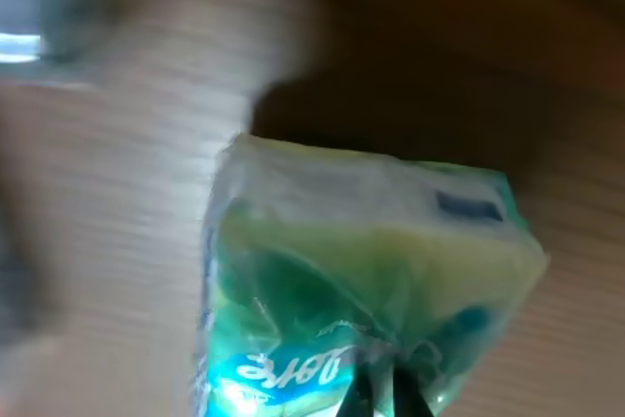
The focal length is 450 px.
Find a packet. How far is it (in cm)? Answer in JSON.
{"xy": [375, 259], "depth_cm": 8.1}
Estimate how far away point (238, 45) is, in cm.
7.4
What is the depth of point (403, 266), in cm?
8.2
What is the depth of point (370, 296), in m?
0.084
